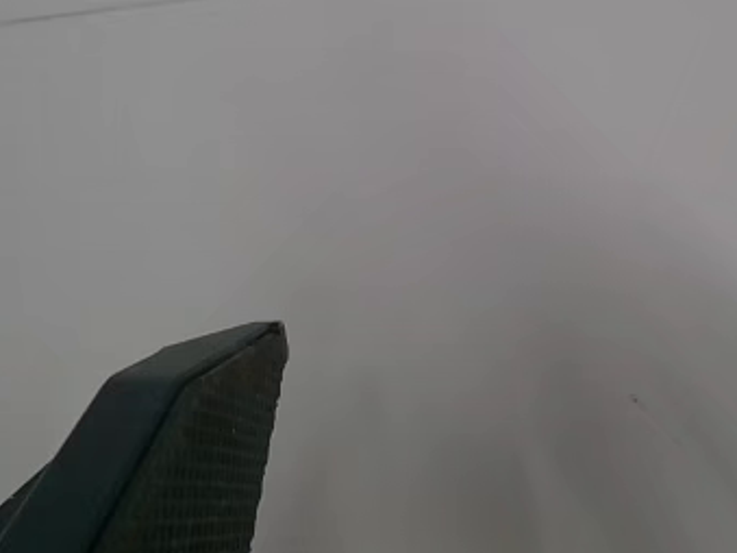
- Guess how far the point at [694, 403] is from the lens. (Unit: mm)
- 121 mm
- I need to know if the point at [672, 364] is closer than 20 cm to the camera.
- yep
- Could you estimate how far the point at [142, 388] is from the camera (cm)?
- 7.7 cm
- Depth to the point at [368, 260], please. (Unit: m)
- 0.142 m
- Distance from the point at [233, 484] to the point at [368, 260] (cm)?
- 5.9 cm
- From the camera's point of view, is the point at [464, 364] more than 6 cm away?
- yep
